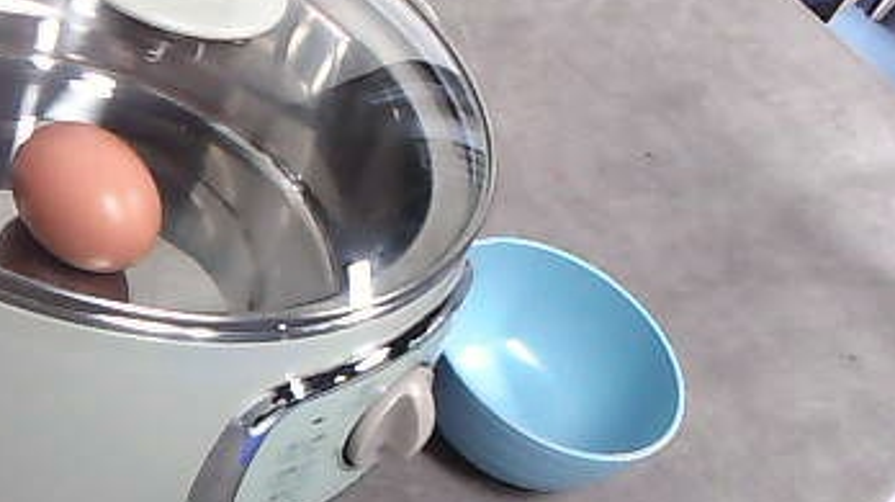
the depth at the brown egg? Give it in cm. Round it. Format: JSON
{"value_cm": 38}
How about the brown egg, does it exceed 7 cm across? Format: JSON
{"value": false}
